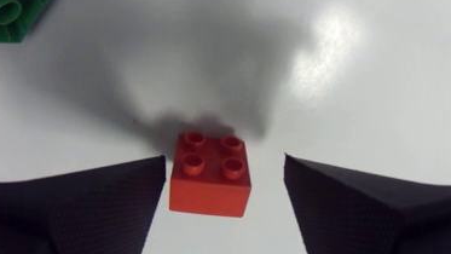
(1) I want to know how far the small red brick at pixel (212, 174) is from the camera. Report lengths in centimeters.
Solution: 10.3 centimeters
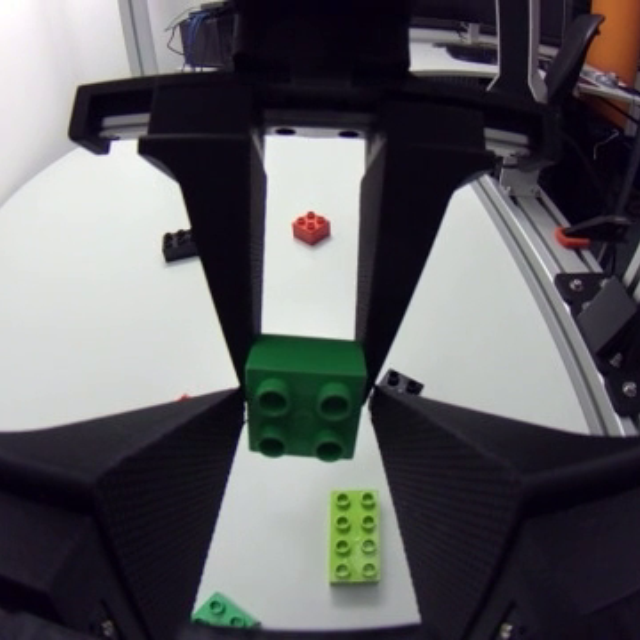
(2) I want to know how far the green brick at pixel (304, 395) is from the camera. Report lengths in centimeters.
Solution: 10.4 centimeters
